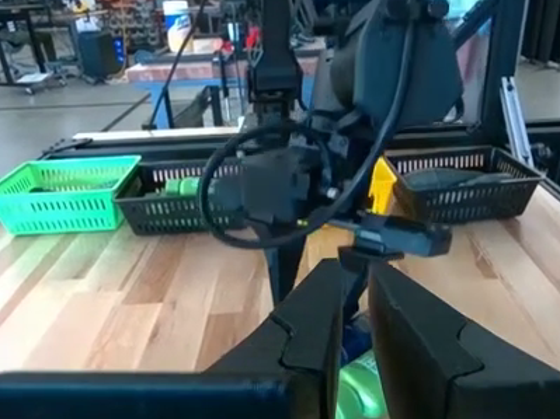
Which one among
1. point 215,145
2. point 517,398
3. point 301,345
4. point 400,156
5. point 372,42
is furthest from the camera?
point 215,145

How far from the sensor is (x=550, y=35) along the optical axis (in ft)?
14.590

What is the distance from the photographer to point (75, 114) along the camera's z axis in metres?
4.362

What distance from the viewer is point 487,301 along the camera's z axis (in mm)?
382

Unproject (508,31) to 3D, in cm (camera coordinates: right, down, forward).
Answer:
(34.2, -26.7, 65.0)

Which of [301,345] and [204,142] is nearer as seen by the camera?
[301,345]

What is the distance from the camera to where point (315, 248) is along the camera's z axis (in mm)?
485

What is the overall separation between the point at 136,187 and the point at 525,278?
450 millimetres

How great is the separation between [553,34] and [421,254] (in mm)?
5296

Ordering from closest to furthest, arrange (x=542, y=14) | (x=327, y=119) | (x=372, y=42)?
(x=372, y=42) → (x=327, y=119) → (x=542, y=14)

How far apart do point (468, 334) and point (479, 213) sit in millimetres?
478

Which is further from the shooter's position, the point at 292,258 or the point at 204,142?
the point at 204,142

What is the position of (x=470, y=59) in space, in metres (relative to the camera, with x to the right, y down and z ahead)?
(0.316, -0.248, 0.725)

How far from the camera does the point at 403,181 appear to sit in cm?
50.9

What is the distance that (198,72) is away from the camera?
1760 millimetres

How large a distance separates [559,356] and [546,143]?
519 millimetres

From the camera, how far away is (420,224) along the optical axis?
28.8cm

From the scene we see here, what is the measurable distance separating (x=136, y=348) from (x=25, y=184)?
343mm

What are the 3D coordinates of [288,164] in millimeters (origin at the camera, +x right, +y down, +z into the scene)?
(6, -28, 285)

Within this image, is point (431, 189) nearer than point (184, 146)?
Yes

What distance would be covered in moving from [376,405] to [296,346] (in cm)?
24.7

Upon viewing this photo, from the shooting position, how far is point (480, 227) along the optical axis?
499 millimetres

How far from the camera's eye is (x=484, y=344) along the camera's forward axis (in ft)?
0.210
